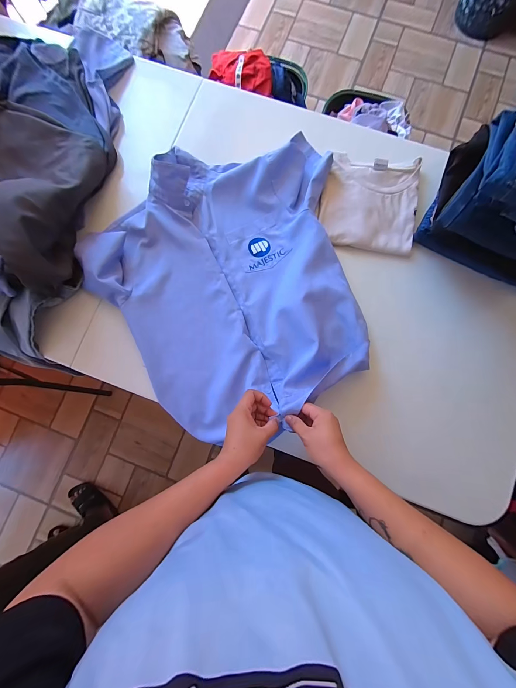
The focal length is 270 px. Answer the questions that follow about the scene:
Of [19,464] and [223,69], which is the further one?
[19,464]

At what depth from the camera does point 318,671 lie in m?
0.14

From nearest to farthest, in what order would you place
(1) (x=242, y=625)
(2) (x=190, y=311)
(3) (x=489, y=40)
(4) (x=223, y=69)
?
(1) (x=242, y=625), (2) (x=190, y=311), (4) (x=223, y=69), (3) (x=489, y=40)

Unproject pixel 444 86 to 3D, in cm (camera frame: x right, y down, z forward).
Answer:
(101.1, -139.5, 146.0)

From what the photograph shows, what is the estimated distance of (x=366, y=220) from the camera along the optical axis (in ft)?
1.88

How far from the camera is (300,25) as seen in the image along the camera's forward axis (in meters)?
1.53

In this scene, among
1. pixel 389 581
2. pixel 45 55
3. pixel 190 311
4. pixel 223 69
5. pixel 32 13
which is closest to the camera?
pixel 389 581

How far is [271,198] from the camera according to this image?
1.939 feet

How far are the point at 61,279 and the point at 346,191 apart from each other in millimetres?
614

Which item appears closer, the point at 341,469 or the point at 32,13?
the point at 341,469

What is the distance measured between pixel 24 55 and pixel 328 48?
1.63 meters

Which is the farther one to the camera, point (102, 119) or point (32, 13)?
point (32, 13)

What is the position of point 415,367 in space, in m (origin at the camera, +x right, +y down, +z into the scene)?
(0.382, 0.058, 0.655)

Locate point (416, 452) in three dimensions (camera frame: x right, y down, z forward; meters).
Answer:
(0.368, 0.253, 0.627)

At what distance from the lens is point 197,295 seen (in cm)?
56.9

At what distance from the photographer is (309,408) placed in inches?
17.14

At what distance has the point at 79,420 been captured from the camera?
4.147 ft

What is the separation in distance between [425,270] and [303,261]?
0.915 ft

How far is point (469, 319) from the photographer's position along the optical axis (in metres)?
0.58

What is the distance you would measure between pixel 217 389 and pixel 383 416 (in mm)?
340

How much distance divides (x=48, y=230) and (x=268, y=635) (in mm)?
652

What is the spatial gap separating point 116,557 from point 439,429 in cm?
65.1

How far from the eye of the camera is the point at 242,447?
38.6 cm
